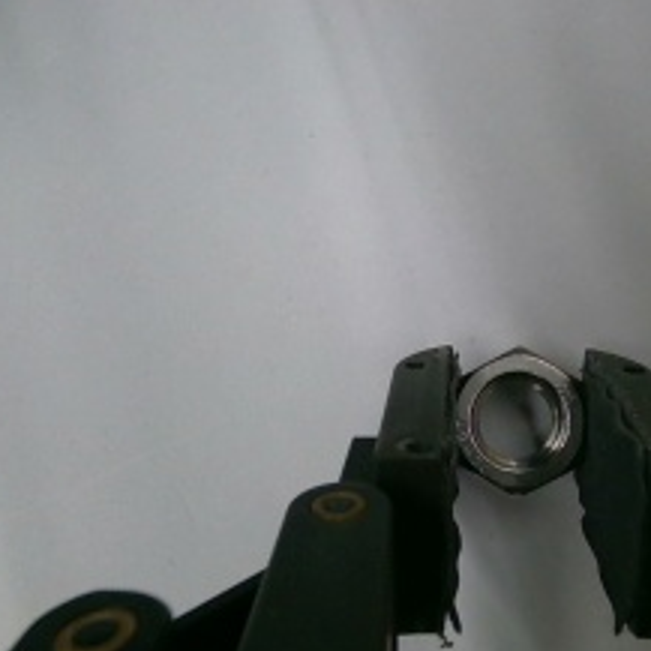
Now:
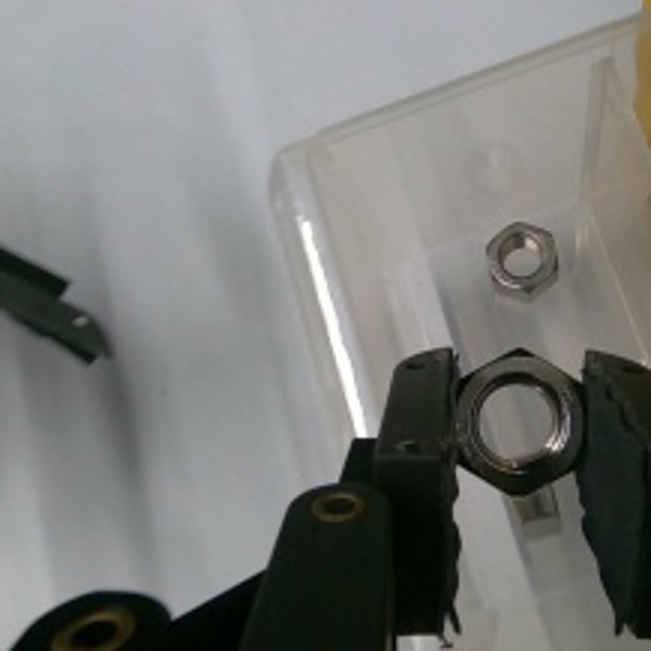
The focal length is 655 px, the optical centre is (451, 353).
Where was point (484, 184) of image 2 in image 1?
out of view
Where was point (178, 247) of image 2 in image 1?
out of view
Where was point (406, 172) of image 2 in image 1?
out of view
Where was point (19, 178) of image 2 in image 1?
out of view
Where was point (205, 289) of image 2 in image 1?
out of view
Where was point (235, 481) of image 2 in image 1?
out of view
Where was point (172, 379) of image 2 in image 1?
out of view
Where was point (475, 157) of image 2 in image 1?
out of view
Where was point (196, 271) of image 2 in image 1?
out of view
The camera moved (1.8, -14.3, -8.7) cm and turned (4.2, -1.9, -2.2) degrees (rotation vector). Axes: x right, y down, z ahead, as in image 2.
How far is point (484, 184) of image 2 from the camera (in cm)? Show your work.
Same point in image 1: out of view, so can't triangulate
Depth by eye ~ 18.3 cm
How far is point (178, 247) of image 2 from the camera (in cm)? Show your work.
Same point in image 1: out of view, so can't triangulate
Depth by eye ~ 25.6 cm
